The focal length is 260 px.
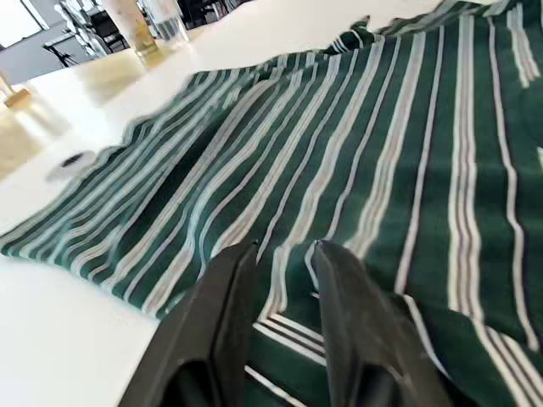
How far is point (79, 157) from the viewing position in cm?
30.1

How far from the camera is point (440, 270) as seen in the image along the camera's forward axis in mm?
83

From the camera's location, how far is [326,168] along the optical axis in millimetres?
146

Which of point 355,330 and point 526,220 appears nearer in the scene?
point 355,330

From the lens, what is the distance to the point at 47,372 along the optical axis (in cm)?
13.0

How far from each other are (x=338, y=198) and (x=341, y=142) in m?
0.066

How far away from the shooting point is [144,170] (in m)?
0.236

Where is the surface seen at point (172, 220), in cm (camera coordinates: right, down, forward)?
(-7.3, -0.1, 17.8)

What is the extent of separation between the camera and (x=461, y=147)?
14.2 centimetres

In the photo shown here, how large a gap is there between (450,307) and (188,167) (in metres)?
0.202

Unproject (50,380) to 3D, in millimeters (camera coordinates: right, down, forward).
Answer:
(-114, 80, 127)

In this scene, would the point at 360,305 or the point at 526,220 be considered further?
the point at 526,220

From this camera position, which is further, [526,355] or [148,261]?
[148,261]

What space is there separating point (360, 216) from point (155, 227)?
136 millimetres

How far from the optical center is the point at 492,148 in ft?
0.445

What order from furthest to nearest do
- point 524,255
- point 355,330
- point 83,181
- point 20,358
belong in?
point 83,181, point 20,358, point 524,255, point 355,330

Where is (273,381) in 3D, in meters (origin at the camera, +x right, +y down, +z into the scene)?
(-0.001, 0.050, 0.081)

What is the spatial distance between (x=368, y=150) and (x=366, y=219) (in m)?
0.070

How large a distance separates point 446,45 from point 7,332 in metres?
0.388

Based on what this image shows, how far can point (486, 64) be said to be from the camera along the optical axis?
18.4 cm

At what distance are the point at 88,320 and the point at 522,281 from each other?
7.90 inches

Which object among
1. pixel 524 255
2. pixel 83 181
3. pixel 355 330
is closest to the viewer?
pixel 355 330

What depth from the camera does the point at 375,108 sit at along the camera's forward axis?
0.632ft
